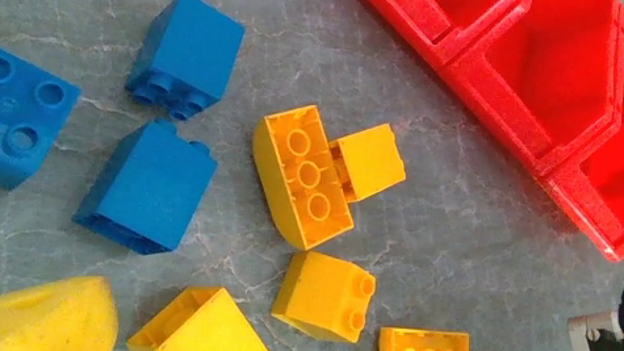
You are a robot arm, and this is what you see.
If both were the same real size, which would look bigger in the photo: the small yellow block at (325, 297) or the blue brick at (5, 108)?
[1] the small yellow block
[2] the blue brick
[2] the blue brick
A rope from the camera is just long enough to reach the studded yellow brick at (368, 161). Would it reach the blue brick at (5, 108) too?
[1] no
[2] yes
[2] yes
If you widened the canvas to add room next to the small yellow block at (325, 297) on the side away from the blue brick at (5, 108), which edge would you extend, left or right?
[1] left
[2] right
[2] right
Would pulling the blue brick at (5, 108) to the left bring it closer to the centre of the photo?
[1] yes
[2] no
[2] no
